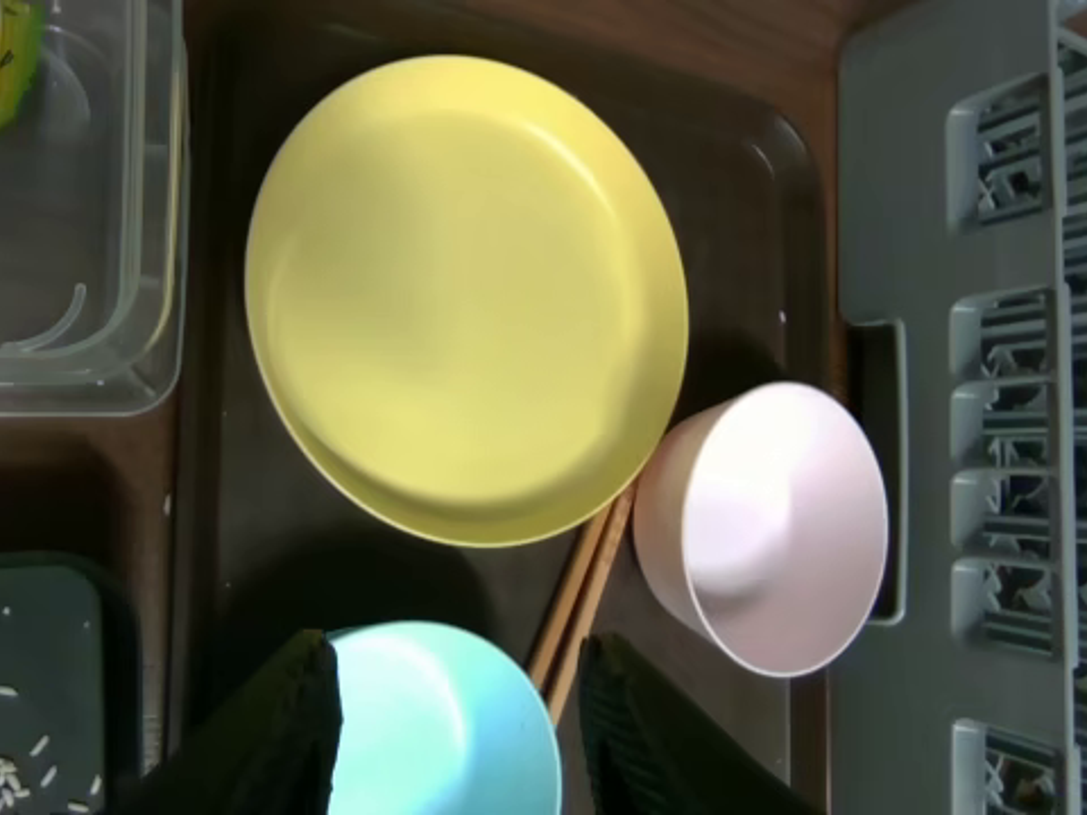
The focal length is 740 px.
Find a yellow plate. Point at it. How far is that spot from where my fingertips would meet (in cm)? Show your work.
Where the fingertips would meet: at (447, 669), depth ≈ 9.5 cm
Yellow plate: at (472, 313), depth ≈ 29.1 cm
Forward = object depth - fingertip depth = 29.1 - 9.5 = 19.6 cm
Right of the fingertips ≈ 0.8 cm
Down from the fingertips ≈ -7.2 cm
Total distance = √(forward² + right² + down²) = √(19.6² + 0.8² + (-7.2)²) = 20.9 cm
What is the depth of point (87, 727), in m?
0.229
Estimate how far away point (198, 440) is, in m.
0.248
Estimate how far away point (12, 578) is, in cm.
22.3
